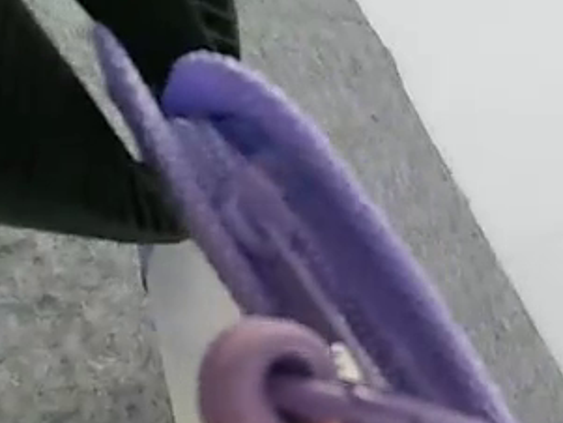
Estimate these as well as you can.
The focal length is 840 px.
viewer distance to the spot at pixel (2, 289)	288 mm.
depth to the spot at pixel (264, 30)	471 mm.
depth reading for the spot at pixel (502, 94)	505 mm.
lens-to-spot at pixel (19, 352) distance	279 mm.
lens-to-spot at pixel (346, 45) distance	524 mm.
